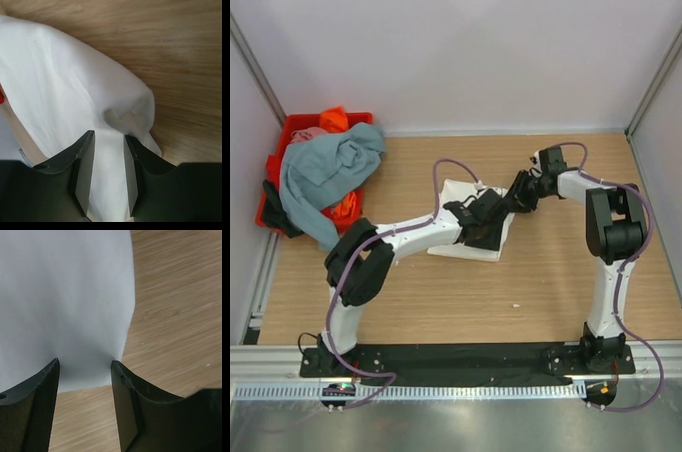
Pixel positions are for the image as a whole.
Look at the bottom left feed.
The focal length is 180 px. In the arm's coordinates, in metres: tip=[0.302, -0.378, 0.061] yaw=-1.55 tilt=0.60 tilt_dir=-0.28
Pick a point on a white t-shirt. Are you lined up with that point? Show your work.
White t-shirt: at (34, 299)
Spot straight below the gripper: (79, 349)
Offset right in the image ~ -0.040 m
Offset up in the image ~ 0.050 m
Image right, in the arm's axes = (cos(yaw), sin(yaw)) = (cos(-1.55), sin(-1.55)) = (0.021, -1.000)
Image up, in the arm's axes = (-sin(yaw), cos(yaw)) = (1.000, 0.021)
Move = offset right * image right + offset up * image up = -0.040 * (0.021, -1.000) + 0.050 * (1.000, 0.021) = (0.049, 0.041) m
New position = tip + move = (0.302, -0.378) + (0.049, 0.041) = (0.351, -0.337) m
Length of the move = sqrt(0.049**2 + 0.041**2) = 0.064 m
Lined up (within 0.02 m)? 0.064 >= 0.02, so no
